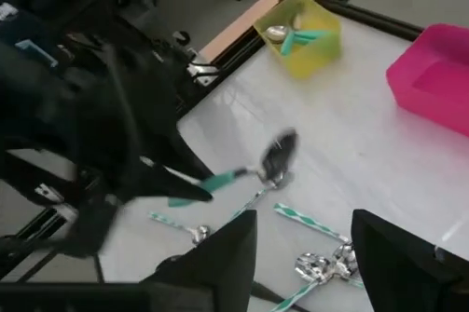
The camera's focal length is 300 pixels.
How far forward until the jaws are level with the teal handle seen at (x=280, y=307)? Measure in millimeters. 214 mm
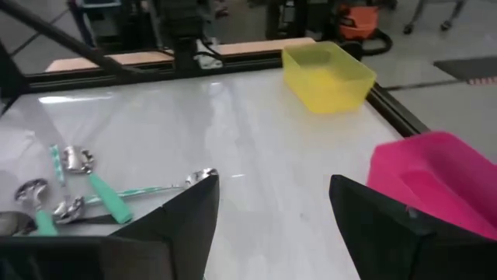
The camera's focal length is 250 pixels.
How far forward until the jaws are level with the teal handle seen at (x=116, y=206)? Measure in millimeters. 162 mm
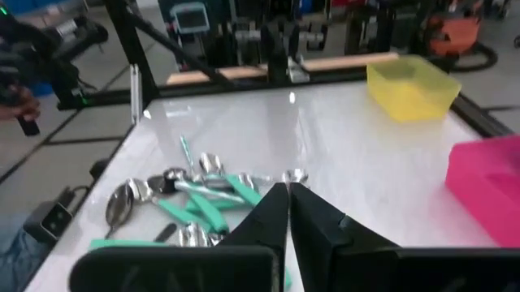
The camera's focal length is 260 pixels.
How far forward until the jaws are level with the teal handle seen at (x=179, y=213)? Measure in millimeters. 240 mm
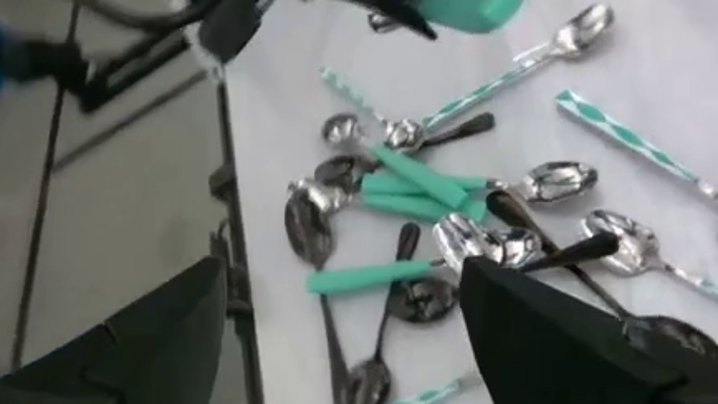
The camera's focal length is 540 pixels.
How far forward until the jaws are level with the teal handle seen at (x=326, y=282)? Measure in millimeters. 312 mm
